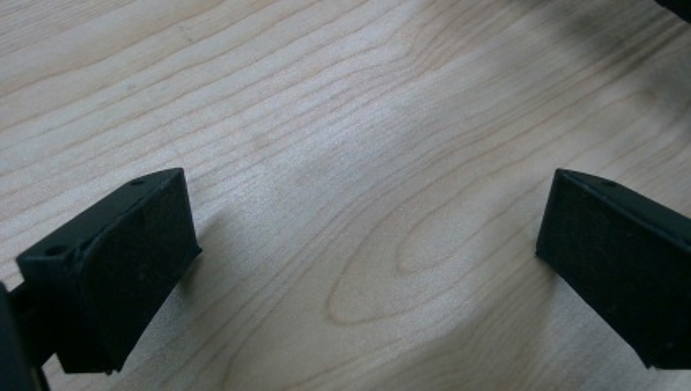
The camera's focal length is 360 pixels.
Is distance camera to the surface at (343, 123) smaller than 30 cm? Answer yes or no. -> yes
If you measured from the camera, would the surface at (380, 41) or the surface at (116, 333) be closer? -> the surface at (116, 333)
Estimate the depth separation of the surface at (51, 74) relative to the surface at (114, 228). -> 7.5 cm
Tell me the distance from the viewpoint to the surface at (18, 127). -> 12.8 cm
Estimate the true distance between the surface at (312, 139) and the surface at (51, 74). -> 10.5 cm
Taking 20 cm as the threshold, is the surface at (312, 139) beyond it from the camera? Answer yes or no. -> no
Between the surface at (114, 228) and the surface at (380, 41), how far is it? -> 12.5 cm
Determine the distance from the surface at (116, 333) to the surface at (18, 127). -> 11.4 cm
